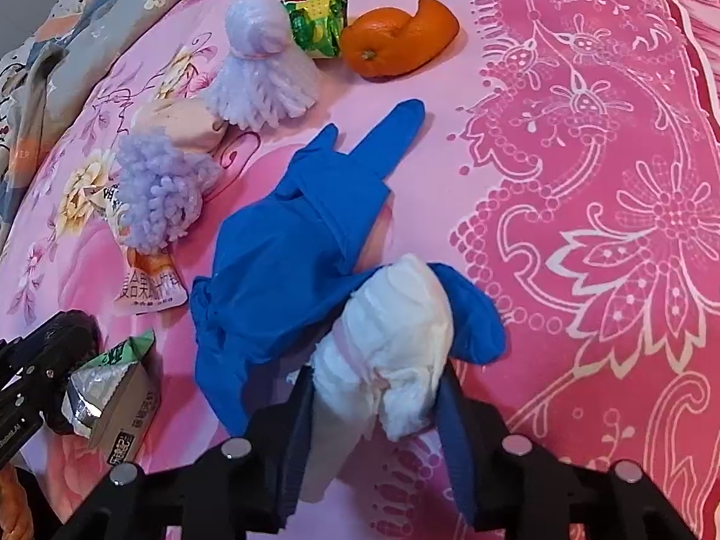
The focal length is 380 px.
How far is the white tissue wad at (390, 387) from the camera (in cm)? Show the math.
Actual size ≈ 4.0 cm
Edges: (311, 364), (434, 401)
Apparent size = sqrt((434 - 311)^2 + (401 - 364)^2) = 128 px
Distance = focal length * actual size / apparent size = 380 * 4.0 / 128 = 11.9 cm
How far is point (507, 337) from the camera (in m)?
0.119
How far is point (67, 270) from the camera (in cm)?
26.8
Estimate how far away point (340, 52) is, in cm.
18.8
